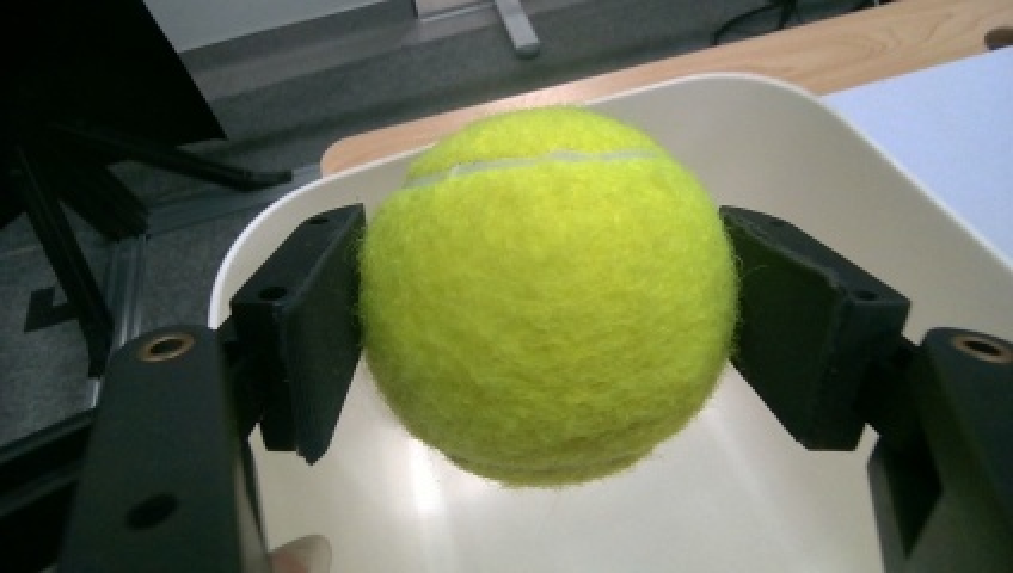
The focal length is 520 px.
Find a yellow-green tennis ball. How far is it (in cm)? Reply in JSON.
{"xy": [550, 282], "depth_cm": 7.8}
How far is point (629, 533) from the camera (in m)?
0.224
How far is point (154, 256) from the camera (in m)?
1.180
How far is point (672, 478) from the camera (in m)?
0.234
